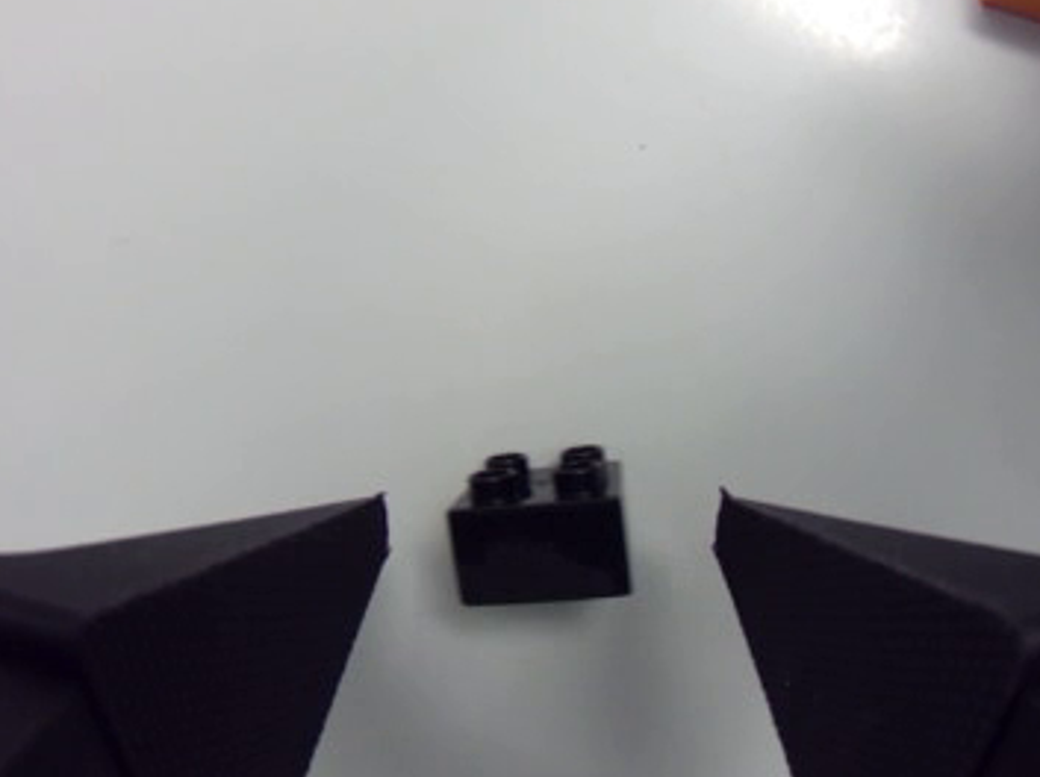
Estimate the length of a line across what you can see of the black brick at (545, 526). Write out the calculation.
True size ≈ 3.2 cm
Endpoints: (452, 536), (622, 519)
Apparent size = √((622 - 452)² + (536 - 519)²) = 171 px
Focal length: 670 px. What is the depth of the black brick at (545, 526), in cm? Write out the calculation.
Distance = focal length × true size / apparent size = 670 × 3.2 / 171 = 12.5 cm
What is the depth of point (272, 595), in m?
0.08
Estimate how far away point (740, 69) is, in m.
0.14
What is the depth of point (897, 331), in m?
0.14
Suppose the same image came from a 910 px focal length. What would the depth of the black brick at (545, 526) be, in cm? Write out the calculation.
Distance = focal length × true size / apparent size = 910 × 3.2 / 171 = 17.0 cm
